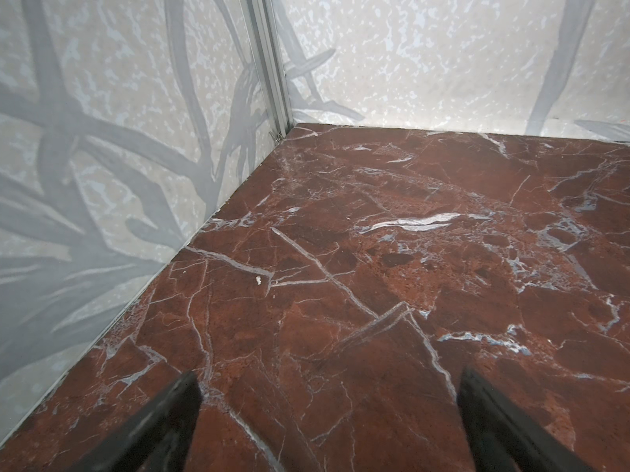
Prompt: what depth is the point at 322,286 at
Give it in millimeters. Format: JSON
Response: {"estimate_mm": 222}

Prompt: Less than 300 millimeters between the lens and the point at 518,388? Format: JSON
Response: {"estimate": true}

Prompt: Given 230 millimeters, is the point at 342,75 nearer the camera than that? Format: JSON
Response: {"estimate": false}

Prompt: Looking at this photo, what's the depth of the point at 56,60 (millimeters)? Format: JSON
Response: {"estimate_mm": 221}

